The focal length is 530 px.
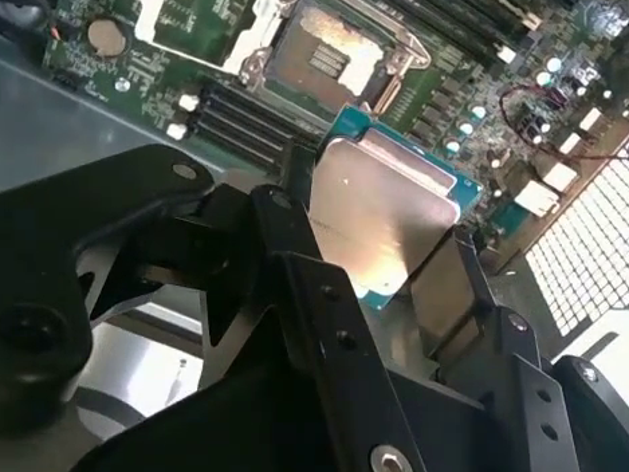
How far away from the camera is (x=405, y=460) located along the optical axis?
0.063 m

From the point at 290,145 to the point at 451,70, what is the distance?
19.7cm

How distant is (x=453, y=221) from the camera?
14.4 cm

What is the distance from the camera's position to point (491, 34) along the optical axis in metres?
0.285

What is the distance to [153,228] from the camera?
9.9 cm

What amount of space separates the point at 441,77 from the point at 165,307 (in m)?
0.202

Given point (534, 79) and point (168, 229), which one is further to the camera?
point (534, 79)

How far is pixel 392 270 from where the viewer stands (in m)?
0.153

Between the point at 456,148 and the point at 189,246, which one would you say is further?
the point at 456,148

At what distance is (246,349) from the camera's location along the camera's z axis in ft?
0.302

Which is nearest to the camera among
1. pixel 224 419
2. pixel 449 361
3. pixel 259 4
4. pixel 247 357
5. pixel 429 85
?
pixel 224 419

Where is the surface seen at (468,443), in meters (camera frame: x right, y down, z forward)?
(0.023, 0.032, 0.079)

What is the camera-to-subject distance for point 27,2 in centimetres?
31.3

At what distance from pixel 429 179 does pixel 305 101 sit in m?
0.198

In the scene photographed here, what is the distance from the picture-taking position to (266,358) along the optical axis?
0.086 meters

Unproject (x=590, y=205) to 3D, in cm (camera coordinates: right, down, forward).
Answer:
(15.7, -1.7, 28.8)

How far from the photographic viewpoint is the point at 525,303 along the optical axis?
11.72 inches

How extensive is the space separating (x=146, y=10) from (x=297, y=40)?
0.080m

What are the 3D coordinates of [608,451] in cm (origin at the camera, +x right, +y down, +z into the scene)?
(5.4, 3.9, 9.3)

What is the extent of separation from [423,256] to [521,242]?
209 mm

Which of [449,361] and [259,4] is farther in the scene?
[259,4]

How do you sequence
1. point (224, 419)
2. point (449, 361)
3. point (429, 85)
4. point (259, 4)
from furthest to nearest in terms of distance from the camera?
point (429, 85), point (259, 4), point (449, 361), point (224, 419)

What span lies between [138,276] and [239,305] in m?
0.019
